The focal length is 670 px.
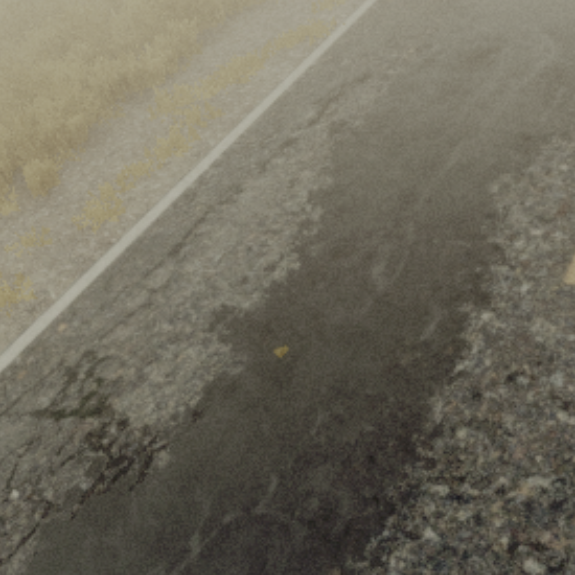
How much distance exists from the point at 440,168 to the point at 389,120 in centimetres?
106

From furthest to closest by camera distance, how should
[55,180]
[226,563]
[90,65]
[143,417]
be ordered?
[90,65], [55,180], [143,417], [226,563]

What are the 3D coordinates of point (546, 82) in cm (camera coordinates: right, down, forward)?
(226, -172, 629)

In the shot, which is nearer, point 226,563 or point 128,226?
point 226,563

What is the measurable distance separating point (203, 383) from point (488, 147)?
309 centimetres

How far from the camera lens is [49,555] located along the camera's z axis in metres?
3.39

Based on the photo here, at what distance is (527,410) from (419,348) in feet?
2.54

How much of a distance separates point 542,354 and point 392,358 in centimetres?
84

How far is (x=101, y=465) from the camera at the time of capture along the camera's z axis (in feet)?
12.6

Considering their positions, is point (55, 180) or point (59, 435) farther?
point (55, 180)

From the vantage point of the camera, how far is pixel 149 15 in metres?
9.73

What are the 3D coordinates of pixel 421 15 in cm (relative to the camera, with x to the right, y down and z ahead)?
(150, -297, 827)

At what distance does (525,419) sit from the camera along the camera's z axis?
3456 millimetres

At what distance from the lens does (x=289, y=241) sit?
5261 mm

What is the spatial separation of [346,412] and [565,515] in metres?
1.27

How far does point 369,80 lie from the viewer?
724 centimetres

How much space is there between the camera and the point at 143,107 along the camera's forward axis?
336 inches

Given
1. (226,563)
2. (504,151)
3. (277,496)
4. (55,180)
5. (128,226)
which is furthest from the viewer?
(55,180)

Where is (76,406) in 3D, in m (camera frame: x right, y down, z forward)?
(-1.39, 0.80, 4.31)

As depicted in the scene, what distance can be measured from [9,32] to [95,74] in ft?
11.3

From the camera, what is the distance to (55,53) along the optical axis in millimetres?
10198

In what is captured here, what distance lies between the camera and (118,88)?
873 cm

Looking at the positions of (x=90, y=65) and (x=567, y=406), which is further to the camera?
(x=90, y=65)
